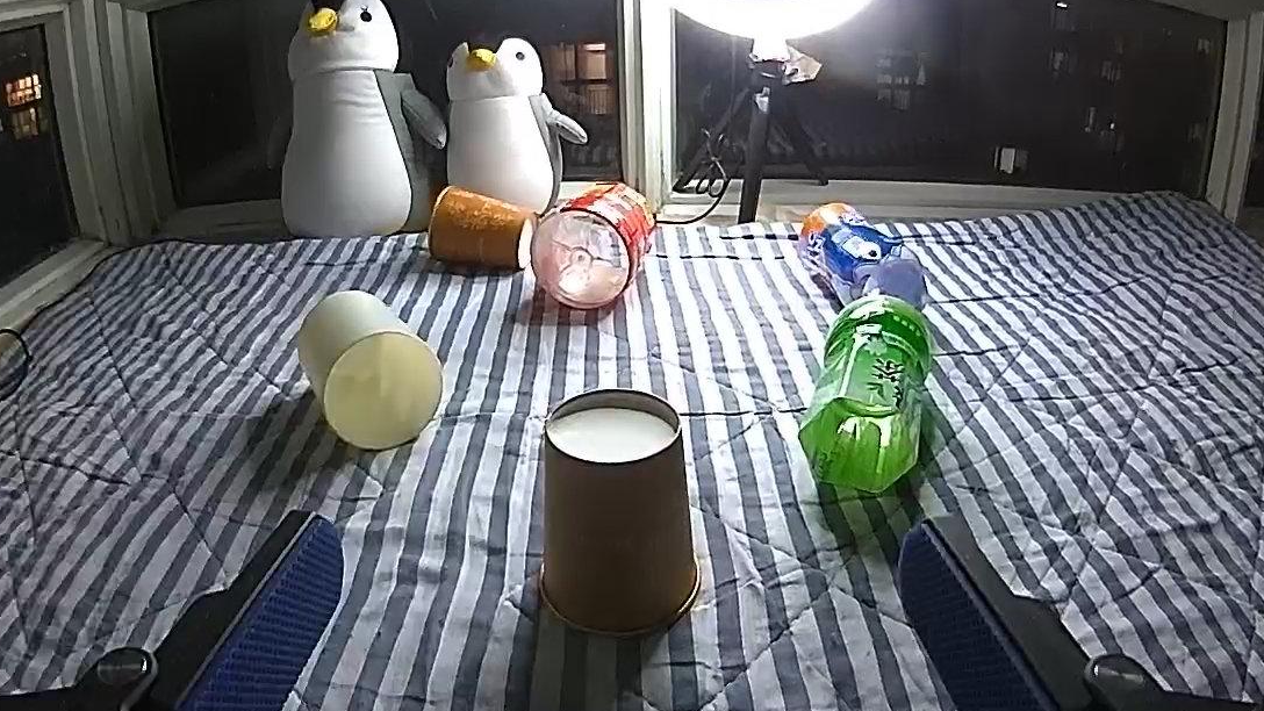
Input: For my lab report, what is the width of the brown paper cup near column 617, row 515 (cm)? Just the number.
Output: 5.8
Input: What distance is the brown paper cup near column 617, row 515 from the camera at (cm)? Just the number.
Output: 26.4
